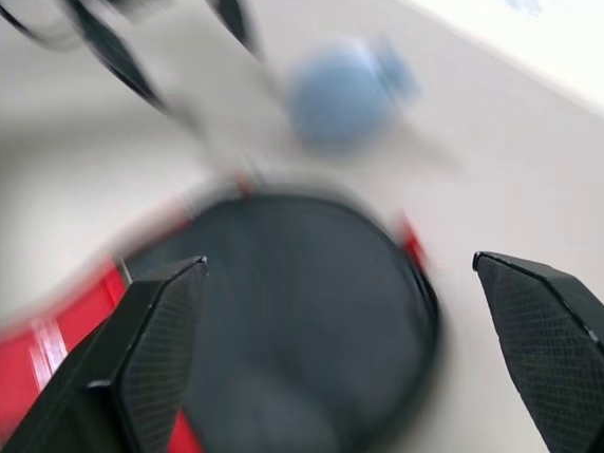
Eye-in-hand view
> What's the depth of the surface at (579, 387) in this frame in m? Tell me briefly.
The camera is separated from the surface at (579, 387) by 0.068 m.
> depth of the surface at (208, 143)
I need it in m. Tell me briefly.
The surface at (208, 143) is at a depth of 0.309 m.
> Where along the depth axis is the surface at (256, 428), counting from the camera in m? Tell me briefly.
From where the picture was taken, the surface at (256, 428) is about 0.176 m away.
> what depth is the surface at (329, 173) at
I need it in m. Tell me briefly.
The z-distance from the camera to the surface at (329, 173) is 0.292 m.
